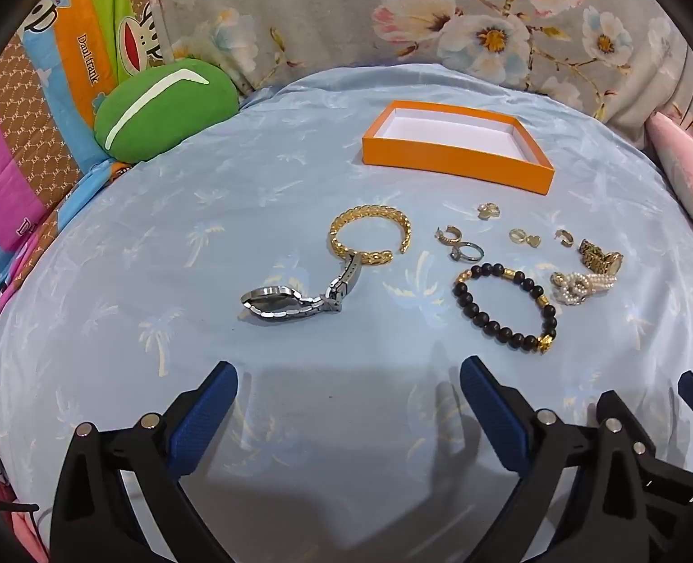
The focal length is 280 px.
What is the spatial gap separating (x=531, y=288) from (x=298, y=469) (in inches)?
6.56

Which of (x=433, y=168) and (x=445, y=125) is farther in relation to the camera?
(x=445, y=125)

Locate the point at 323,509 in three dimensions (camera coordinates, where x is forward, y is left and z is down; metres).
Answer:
(0.086, 0.009, 0.095)

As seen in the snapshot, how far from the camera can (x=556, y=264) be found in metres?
0.165

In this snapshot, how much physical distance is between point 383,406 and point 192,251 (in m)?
0.189

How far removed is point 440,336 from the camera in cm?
13.9

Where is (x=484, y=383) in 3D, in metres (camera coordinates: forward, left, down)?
(0.088, -0.051, 0.038)

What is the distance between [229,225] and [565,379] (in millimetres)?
269

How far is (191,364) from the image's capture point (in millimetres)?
137

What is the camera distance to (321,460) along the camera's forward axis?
0.102 meters

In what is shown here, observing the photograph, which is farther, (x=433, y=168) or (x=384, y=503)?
(x=433, y=168)

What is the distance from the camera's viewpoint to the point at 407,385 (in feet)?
0.403

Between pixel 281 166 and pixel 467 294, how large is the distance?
9.94 inches

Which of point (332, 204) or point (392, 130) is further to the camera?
point (392, 130)

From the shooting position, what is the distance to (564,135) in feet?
1.116

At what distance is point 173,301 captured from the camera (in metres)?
0.171

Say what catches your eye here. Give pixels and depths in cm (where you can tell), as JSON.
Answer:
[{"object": "green cushion", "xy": [162, 108], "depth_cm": 40.8}, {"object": "black bead bracelet", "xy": [504, 304]}, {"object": "orange box", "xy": [455, 160], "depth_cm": 24.5}, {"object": "silver watch", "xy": [283, 297], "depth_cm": 14.8}, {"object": "light blue bed sheet", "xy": [166, 257], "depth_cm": 20.4}, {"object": "gold cuff bracelet", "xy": [370, 235]}]

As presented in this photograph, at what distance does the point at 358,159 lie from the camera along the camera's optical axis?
29.1cm
